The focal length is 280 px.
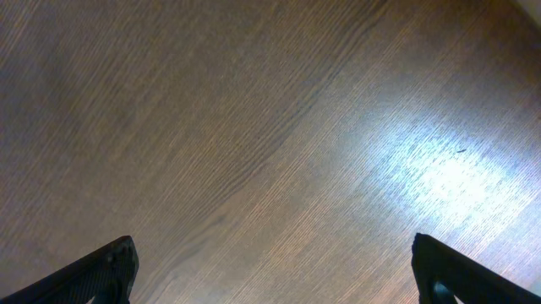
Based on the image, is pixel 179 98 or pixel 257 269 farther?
pixel 257 269

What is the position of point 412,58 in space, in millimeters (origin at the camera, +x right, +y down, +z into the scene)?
(151, -96, 284)

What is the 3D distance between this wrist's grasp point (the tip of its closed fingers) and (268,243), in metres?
0.238

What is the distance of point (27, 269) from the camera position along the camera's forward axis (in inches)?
12.50

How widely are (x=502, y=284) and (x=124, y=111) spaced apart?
31.0 cm

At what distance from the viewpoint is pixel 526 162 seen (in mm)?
311

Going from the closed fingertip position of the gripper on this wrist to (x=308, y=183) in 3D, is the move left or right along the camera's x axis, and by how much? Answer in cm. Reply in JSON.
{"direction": "right", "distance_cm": 4.6}

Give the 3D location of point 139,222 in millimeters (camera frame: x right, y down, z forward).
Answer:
(-147, 82, 311)

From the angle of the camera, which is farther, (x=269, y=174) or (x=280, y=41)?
(x=269, y=174)

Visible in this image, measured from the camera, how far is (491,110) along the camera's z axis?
298 millimetres

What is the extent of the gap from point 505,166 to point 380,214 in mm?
152

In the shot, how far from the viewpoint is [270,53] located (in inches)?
10.96

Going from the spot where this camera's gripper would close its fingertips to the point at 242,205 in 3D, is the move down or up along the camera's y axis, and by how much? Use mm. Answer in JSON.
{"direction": "down", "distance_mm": 27}

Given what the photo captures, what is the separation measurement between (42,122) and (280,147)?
0.251m

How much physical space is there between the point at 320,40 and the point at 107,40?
0.700ft

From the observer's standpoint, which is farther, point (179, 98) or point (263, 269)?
point (263, 269)

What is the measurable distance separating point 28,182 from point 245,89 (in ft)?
0.849

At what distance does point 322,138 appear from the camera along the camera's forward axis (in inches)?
11.73

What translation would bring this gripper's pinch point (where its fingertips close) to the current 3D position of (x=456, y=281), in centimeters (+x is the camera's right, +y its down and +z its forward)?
(5.0, 0.0, -2.3)

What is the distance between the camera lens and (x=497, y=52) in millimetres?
285

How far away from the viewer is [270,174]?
11.98 inches

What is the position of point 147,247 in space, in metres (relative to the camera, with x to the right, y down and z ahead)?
(-0.140, 0.112, 0.317)

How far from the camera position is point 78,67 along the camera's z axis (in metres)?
0.275

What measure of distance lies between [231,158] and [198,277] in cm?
15.3

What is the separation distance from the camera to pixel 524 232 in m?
0.329
